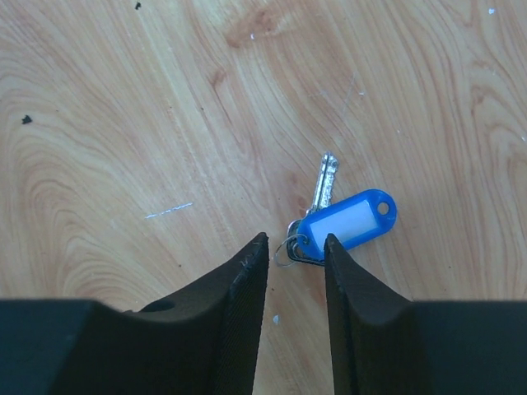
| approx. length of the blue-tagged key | 49 millimetres. |
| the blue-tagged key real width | 21 millimetres. |
